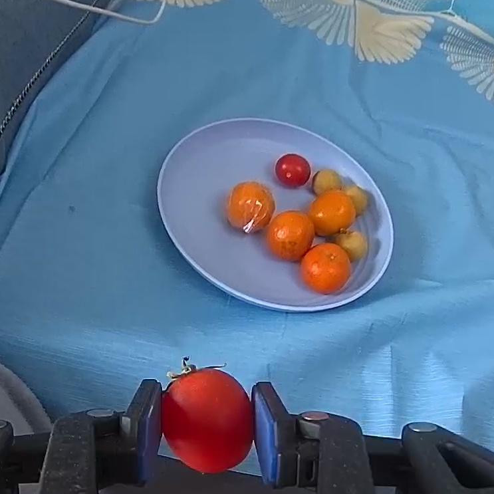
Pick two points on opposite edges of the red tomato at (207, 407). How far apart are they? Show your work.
Real size: about 3.1 cm
Edge pixels: (207, 366), (207, 472)
Size in pixels = 472 - 366 = 106 px
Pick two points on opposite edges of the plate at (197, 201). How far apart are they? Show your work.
Real size: about 19.6 cm
Edge pixels: (158, 176), (391, 254)
Size in pixels = sqrt((391 - 158)^2 + (254 - 176)^2) = 246 px
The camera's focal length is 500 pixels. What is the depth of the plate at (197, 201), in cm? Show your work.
Distance from the camera = focal length * real size / size in pixels = 500 * 19.6 / 246 = 39.8 cm
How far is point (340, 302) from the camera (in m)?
0.348
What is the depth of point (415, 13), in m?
0.609
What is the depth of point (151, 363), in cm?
31.9
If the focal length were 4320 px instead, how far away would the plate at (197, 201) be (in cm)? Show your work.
Distance from the camera = focal length * real size / size in pixels = 4320 * 19.6 / 246 = 344.2 cm
